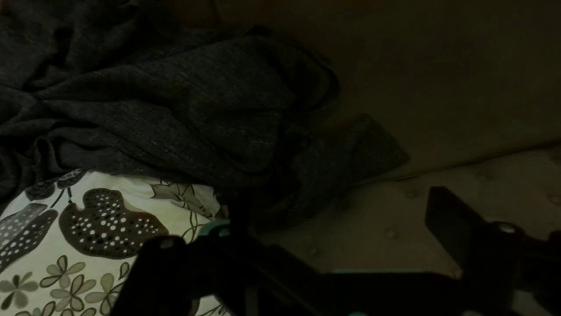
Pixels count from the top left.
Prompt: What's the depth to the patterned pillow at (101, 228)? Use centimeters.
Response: Approximately 48.3 centimeters

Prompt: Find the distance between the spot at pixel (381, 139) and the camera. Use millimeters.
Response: Approximately 669 millimeters

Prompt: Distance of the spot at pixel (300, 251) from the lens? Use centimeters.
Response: Approximately 66.8 centimeters

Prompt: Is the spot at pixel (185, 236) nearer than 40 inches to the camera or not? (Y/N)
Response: Y

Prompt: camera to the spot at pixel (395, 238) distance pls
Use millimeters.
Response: Approximately 653 millimeters

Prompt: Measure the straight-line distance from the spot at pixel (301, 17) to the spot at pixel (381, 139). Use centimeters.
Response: Approximately 29.0 centimeters

